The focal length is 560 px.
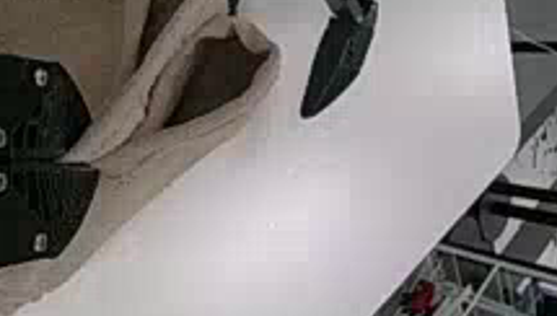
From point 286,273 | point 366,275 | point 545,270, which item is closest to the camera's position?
point 286,273

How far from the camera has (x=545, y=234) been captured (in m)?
3.113

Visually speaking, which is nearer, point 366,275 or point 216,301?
point 216,301

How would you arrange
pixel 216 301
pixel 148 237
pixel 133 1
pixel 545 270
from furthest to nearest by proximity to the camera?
pixel 545 270 → pixel 216 301 → pixel 148 237 → pixel 133 1

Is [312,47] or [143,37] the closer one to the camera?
[143,37]

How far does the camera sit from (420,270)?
7.036ft

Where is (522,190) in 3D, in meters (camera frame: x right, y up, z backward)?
(0.928, -0.123, -2.128)

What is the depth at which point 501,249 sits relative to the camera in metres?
2.742

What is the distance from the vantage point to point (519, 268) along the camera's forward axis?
185.1 centimetres

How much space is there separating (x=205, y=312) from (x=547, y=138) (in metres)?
2.902

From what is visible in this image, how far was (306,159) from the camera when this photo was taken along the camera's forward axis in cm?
52.3

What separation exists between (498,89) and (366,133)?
28.5cm

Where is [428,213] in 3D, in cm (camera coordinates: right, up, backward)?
(18.2, -6.7, -68.0)

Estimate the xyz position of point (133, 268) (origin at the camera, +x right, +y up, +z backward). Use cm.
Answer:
(-10.6, -8.1, -41.3)

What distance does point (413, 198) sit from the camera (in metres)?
0.652

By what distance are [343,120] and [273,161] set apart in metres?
0.097

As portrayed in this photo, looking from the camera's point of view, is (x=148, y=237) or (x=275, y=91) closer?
(x=148, y=237)

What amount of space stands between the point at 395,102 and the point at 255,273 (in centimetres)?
24.3

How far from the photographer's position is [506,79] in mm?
772

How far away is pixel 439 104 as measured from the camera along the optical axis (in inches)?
26.16

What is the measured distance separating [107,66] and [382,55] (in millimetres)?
312

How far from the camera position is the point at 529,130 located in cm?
278.2

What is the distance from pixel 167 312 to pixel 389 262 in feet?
0.961
